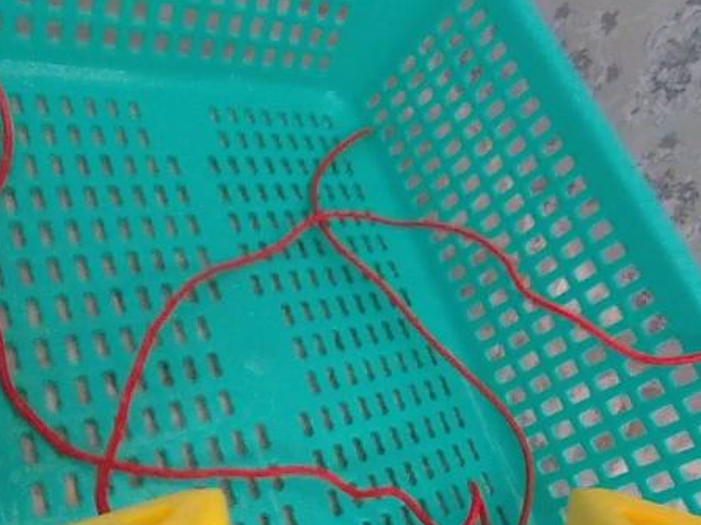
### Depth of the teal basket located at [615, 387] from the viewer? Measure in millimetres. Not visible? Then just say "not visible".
243 mm

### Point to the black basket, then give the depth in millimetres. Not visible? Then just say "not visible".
not visible

